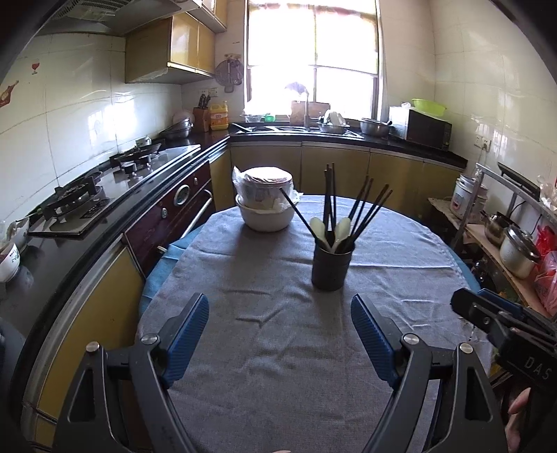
Range to point x=300, y=77? Tell me briefly.
Answer:
Somewhere near 55.1 inches.
Camera distance of point x=267, y=224? Answer in a sentence.
Answer:
Its depth is about 22.8 inches.
i need the depth for point x=301, y=383
Answer in a sentence.
Answer:
The depth is 10.8 inches.
Depth reading at point x=299, y=318? Answer in a sentence.
Answer:
I'd say 15.0 inches.
Which one is closer up, point x=258, y=285 or point x=429, y=95? Answer in a sentence.
Answer:
Point x=258, y=285 is the nearer one.
What's the camera depth reading for point x=268, y=103? Tell me briefly.
Answer:
Roughly 61.0 inches.
Measure point x=301, y=383 to point x=299, y=318, straight line. Tell me briefly.
Answer:
Around 5.1 inches, point to point.
